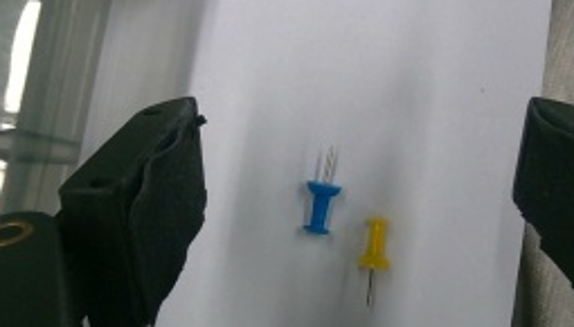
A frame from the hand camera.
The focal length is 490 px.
### The yellow push pin — depth in cm? Format: JSON
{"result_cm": 12.7}

### How far does the blue push pin lie from the point of view of this shot in cm? Format: JSON
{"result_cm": 12.6}

